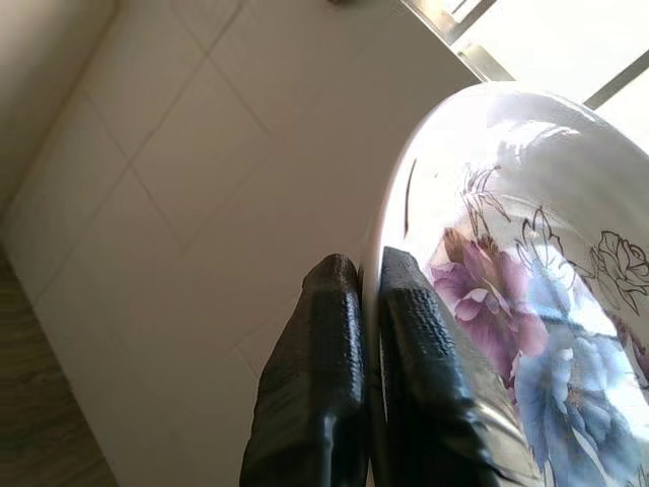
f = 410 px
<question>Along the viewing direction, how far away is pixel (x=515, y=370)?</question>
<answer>0.124 m</answer>
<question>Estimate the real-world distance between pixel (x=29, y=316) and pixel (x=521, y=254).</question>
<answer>1.027 m</answer>
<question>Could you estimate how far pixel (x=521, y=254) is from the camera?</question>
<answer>0.153 m</answer>
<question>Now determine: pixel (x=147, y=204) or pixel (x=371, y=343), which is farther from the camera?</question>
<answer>pixel (x=147, y=204)</answer>
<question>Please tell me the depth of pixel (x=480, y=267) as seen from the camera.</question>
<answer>0.138 m</answer>
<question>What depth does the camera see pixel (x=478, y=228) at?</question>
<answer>0.145 m</answer>
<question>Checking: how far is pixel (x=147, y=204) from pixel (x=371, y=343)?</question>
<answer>0.722 m</answer>
